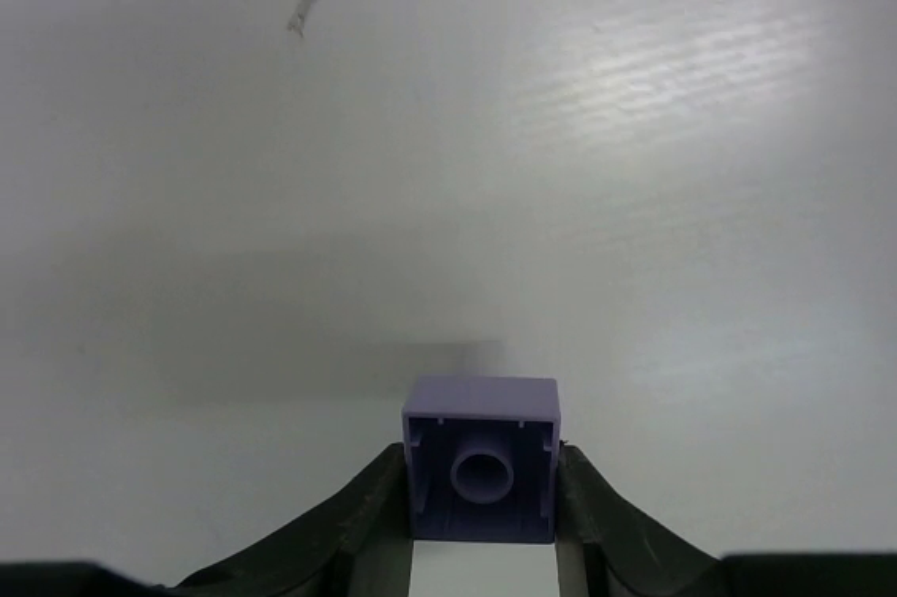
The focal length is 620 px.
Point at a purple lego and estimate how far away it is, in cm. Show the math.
Location: (480, 434)
Edge pixels: (478, 541), (482, 378)
Apparent size = sqrt((482 - 478)**2 + (541 - 378)**2) = 163 px
Physical size ~ 3.4 cm
Depth = focal length * physical size / apparent size = 620 * 3.4 / 163 = 12.9 cm
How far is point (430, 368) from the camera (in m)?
0.169
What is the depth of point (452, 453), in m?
0.129
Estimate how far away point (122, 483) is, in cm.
17.6
